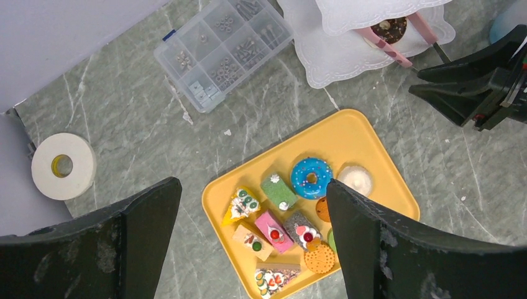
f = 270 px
Input: Which of the gripper's sides, left or right, faces away from the white round pastry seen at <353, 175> from the wrist camera's view? Answer in JSON.
Output: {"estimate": "left"}
Input: Reading the picture as a north-up map, is the chocolate donut seen at <390, 29> further north than the white round pastry? Answer in JSON.
Output: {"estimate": "yes"}
Input: If the blue donut seen at <313, 167> is the target, is a rightward correction in the camera view the wrong move? Answer in JSON.
Output: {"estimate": "no"}
